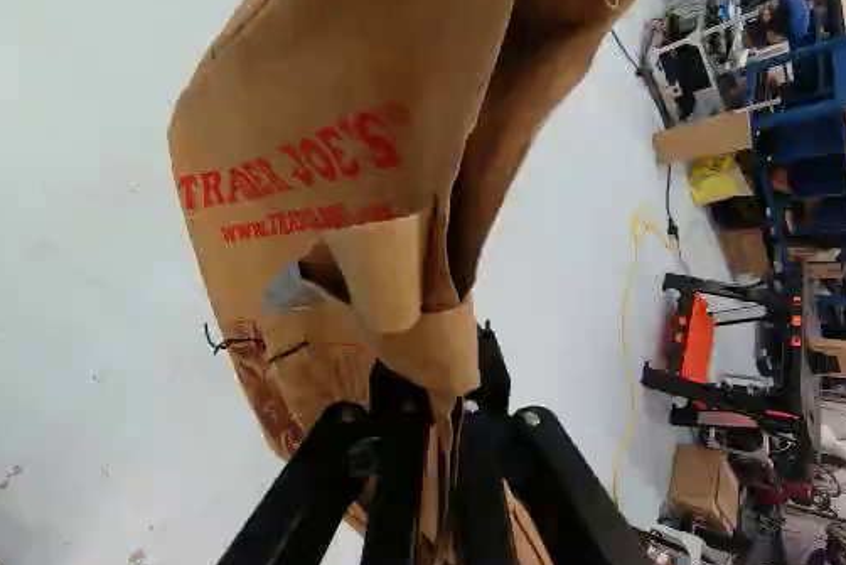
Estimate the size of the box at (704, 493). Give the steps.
Physical size ~ 37.0 cm
Edges: (701, 518), (711, 450)
Apparent size = sqrt((711 - 701)**2 + (518 - 450)**2) = 69 px
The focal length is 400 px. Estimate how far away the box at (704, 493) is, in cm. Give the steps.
Distance = focal length * physical size / apparent size = 400 * 37.0 / 69 = 214.5 cm
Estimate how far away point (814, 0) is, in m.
3.717
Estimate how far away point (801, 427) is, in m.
1.691
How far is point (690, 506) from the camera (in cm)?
221.0
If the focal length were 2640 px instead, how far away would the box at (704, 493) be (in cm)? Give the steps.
Distance = focal length * physical size / apparent size = 2640 * 37.0 / 69 = 1415.7 cm
